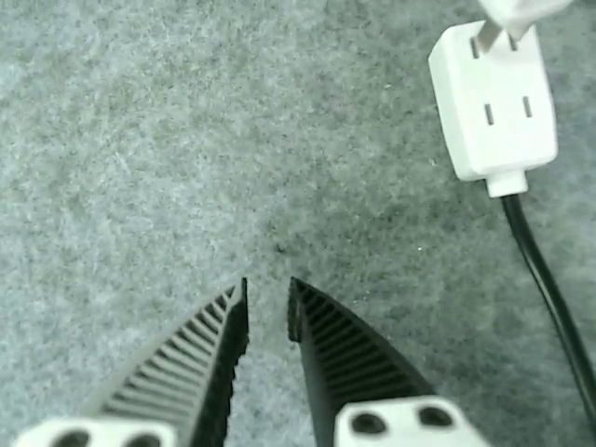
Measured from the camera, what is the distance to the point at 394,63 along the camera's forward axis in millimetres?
158

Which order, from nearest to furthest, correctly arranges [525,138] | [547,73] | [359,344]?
[359,344] → [525,138] → [547,73]

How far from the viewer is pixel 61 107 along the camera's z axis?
0.17 metres

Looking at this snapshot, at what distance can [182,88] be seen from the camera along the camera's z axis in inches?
6.58

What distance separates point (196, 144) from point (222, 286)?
0.06m

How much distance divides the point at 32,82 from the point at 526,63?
0.610ft

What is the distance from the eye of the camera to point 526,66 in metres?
0.13

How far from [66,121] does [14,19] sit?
5.5 cm

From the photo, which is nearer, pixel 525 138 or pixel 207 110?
pixel 525 138

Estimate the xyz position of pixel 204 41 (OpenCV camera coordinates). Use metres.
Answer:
(-0.036, -0.072, 0.168)

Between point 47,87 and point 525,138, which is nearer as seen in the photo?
point 525,138

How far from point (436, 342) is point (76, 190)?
14.7 cm

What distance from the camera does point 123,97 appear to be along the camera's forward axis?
0.17 m

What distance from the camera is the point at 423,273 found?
0.489 feet

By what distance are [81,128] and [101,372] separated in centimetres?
9.6

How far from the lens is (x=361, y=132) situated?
0.16m

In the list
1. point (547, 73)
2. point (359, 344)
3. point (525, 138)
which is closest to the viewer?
point (359, 344)

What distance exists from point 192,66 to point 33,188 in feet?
0.26

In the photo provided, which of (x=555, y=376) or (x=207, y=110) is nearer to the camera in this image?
(x=555, y=376)

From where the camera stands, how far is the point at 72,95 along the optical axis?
0.566 ft

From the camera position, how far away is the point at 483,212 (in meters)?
0.15

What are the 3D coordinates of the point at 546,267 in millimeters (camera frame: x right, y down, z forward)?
(85, 15, 143)

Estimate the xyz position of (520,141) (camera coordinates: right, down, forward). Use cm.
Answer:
(6.9, -2.5, 13.0)
